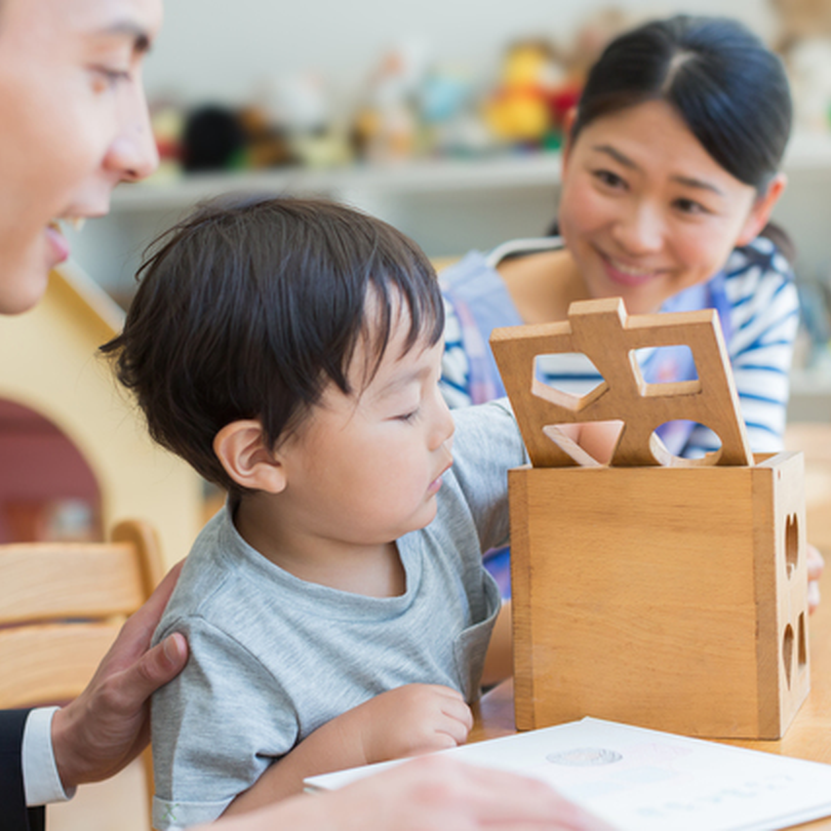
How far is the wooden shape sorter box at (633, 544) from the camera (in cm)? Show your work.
Endpoints: (649, 314), (649, 727)
Actual size ≈ 25.2 cm
Size in pixels = 727 - 314 = 413 px
Focal length ≈ 1110 px
Depth = focal length × actual size / size in pixels = 1110 × 25.2 / 413 = 67.7 cm
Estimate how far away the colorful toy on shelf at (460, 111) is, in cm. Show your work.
Endpoints: (434, 65), (467, 155)
Actual size ≈ 23.6 cm
Size in pixels = √((467 - 434)² + (155 - 65)²) = 96 px
Depth = focal length × actual size / size in pixels = 1110 × 23.6 / 96 = 272.9 cm
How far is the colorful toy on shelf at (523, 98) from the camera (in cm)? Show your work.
Endpoints: (544, 46), (504, 141)
Actual size ≈ 24.6 cm
Size in pixels = √((544 - 504)² + (141 - 46)²) = 103 px
Depth = focal length × actual size / size in pixels = 1110 × 24.6 / 103 = 265.1 cm
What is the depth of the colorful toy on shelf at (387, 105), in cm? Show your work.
Endpoints: (389, 49), (409, 158)
Actual size ≈ 27.6 cm
Size in pixels = √((409 - 389)² + (158 - 49)²) = 111 px
Depth = focal length × actual size / size in pixels = 1110 × 27.6 / 111 = 276.0 cm
